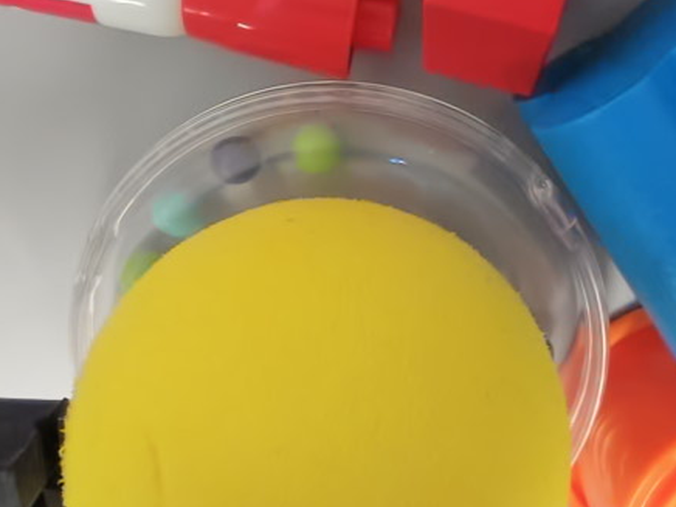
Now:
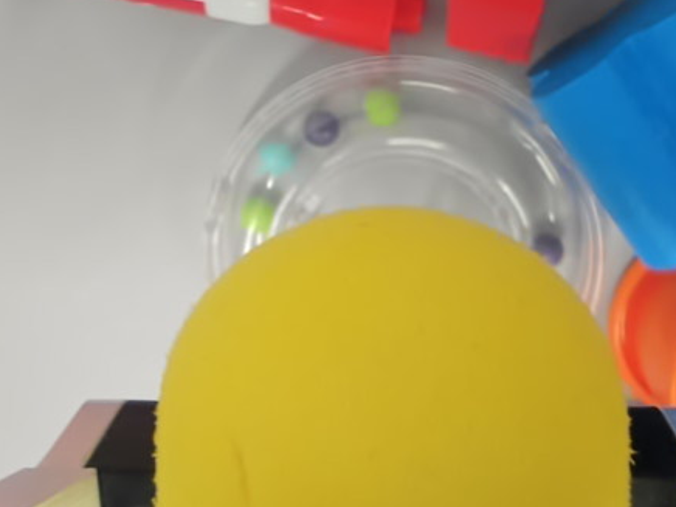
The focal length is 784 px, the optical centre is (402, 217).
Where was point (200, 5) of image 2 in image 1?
[86, 9]
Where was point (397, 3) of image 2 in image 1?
[358, 10]
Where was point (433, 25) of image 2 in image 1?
[408, 38]
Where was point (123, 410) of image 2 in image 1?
on the gripper
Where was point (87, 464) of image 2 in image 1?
on the gripper
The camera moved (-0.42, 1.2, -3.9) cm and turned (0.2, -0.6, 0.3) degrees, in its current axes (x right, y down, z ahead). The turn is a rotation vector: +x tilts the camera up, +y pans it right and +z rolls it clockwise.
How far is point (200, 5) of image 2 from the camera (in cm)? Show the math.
Same point in image 1: (86, 9)
Lens distortion: small
With the camera's turn undone = (86, 9) rotated by (-0.2, 0.6, -0.3) degrees = (95, 14)
Shift in x = 95 - 200 = -105 px
Pixels from centre = 95 - 402 = -307 px
Depth = (focal length * move right - pixels from centre * move ahead) / shift = (784 * (-0.42) - (-307) * (-3.9)) / (-105) = (-329.28 - 1197.3) / (-105) = -1526.58 / (-105) = 14.5 cm
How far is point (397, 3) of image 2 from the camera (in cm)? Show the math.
Same point in image 1: (358, 10)
Lens distortion: small
With the camera's turn undone = (358, 10) rotated by (-0.2, 0.6, -0.3) degrees = (365, 13)
Shift in x = 365 - 397 = -32 px
Pixels from centre = 365 - 402 = -37 px
Depth = (focal length * move right - pixels from centre * move ahead) / shift = (784 * (-0.42) - (-37) * (-3.9)) / (-32) = (-329.28 - 144.3) / (-32) = -473.58 / (-32) = 14.8 cm
